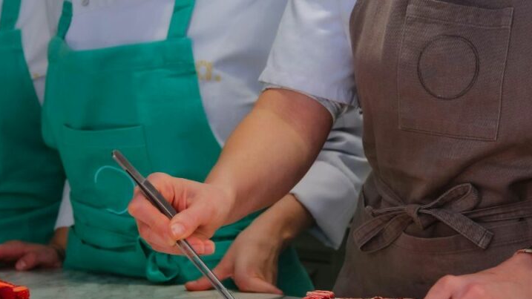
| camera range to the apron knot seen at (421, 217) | 1.90 m. |
